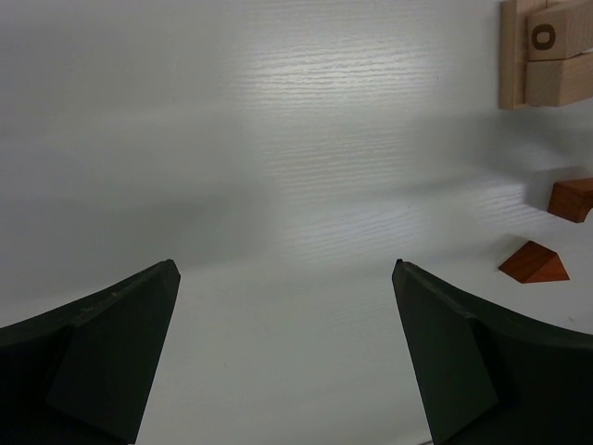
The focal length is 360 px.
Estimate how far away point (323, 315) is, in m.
0.312
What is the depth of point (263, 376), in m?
0.318
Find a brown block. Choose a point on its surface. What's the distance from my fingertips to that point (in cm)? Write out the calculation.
Where the fingertips would meet: at (283, 268), depth ≈ 14.9 cm
Brown block: at (534, 263), depth ≈ 32.8 cm
Ahead = object depth - fingertip depth = 32.8 - 14.9 = 17.9 cm
Right of the fingertips ≈ 22.0 cm
Down from the fingertips ≈ 1.9 cm
Distance = √(ahead² + right² + down²) = √(17.9² + 22.0² + 1.9²) = 28.4 cm
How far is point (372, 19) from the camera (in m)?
0.235
